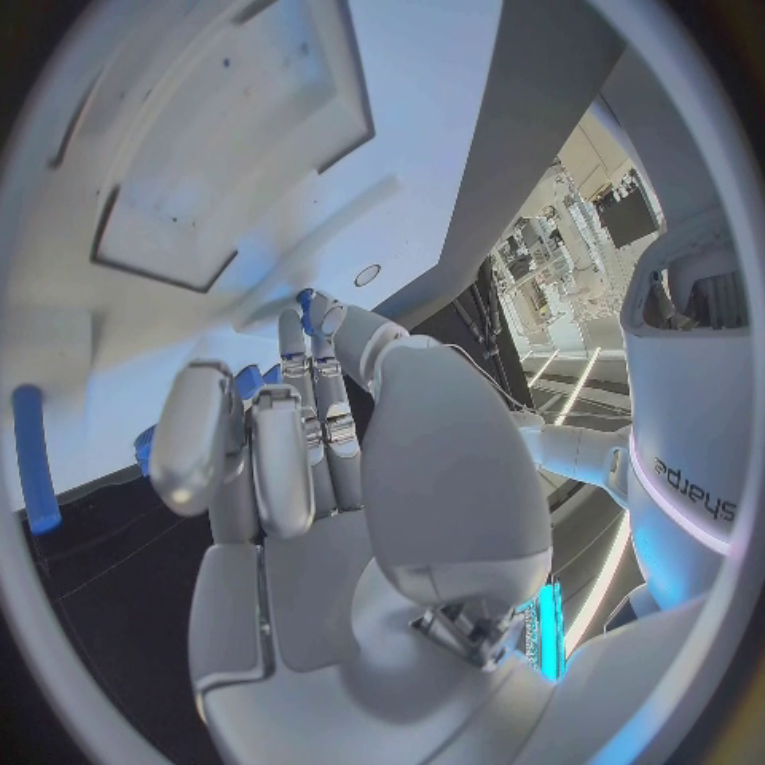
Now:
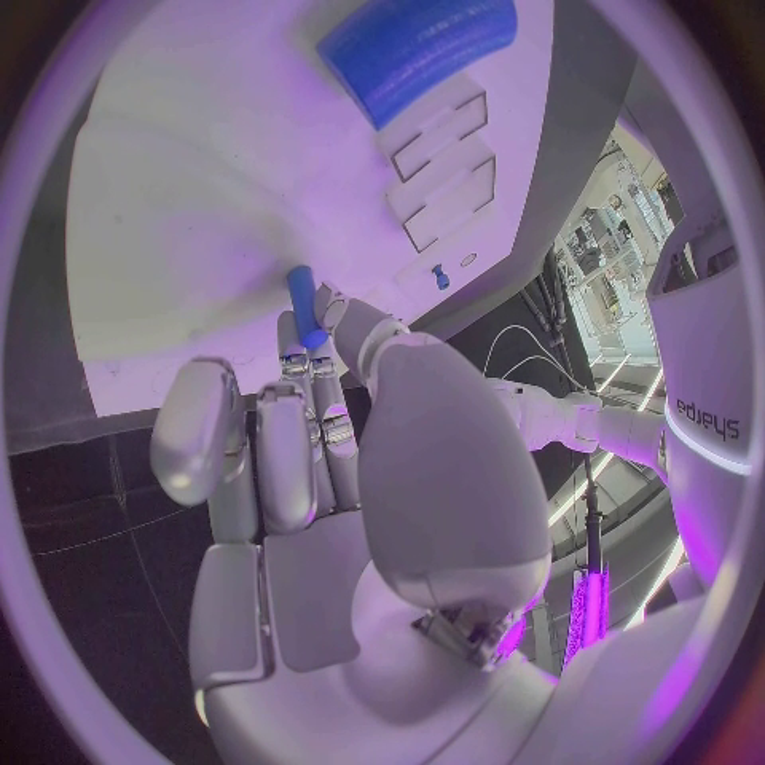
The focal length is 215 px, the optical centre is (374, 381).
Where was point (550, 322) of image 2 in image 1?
[484, 334]
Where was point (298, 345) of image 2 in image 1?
moved
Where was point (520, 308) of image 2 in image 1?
[452, 319]
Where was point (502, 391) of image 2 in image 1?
hidden
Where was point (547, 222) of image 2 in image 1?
[490, 222]
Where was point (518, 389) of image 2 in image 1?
hidden
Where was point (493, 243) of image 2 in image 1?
[411, 247]
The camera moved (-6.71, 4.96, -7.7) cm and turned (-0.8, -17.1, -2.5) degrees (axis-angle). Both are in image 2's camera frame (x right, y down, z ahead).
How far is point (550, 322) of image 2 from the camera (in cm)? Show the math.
Same point in image 1: (484, 334)
Lens distortion: too large to triangulate
Estimated depth ≈ 59.0 cm
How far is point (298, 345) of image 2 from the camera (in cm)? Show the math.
Same point in image 1: it moved, so can't triangulate
Estimated depth ≈ 12.6 cm
